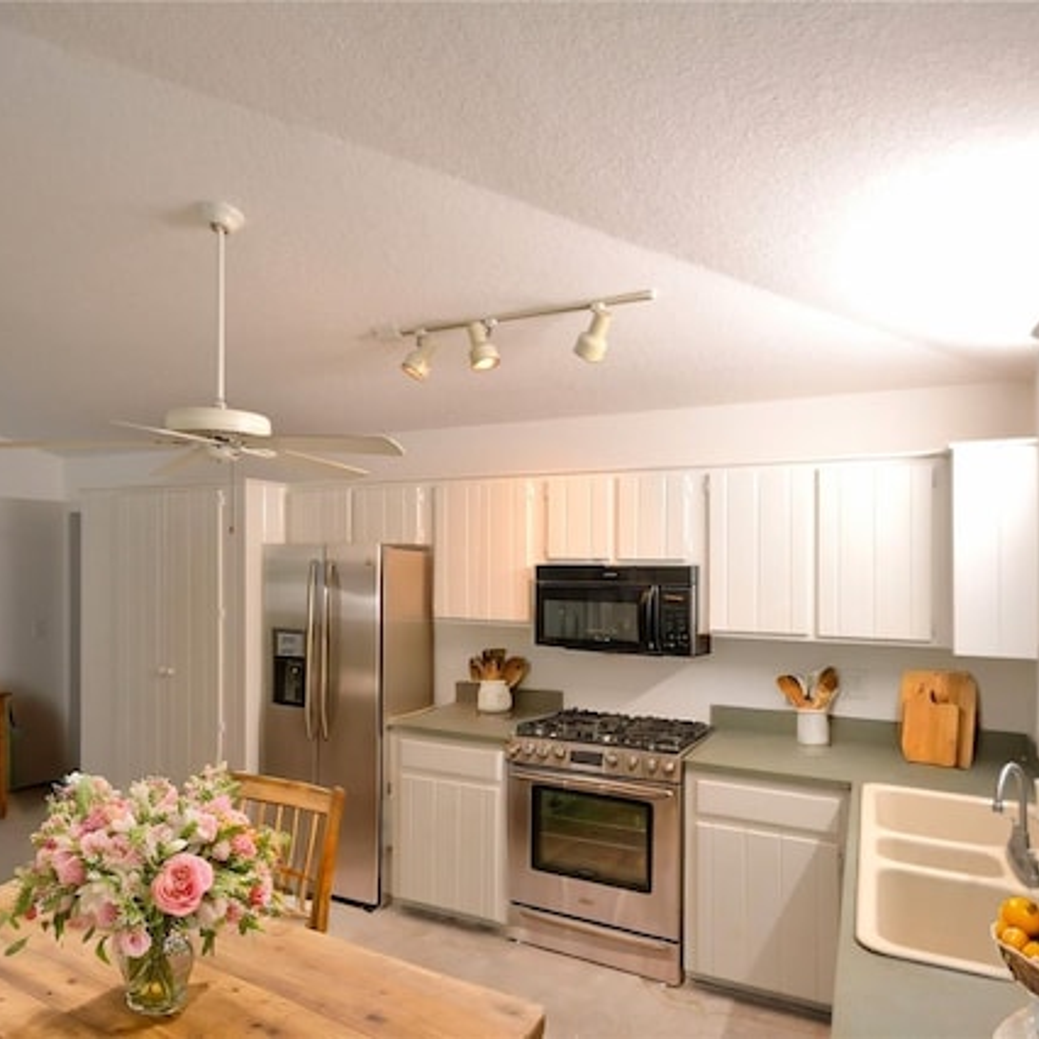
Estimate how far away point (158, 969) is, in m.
1.57
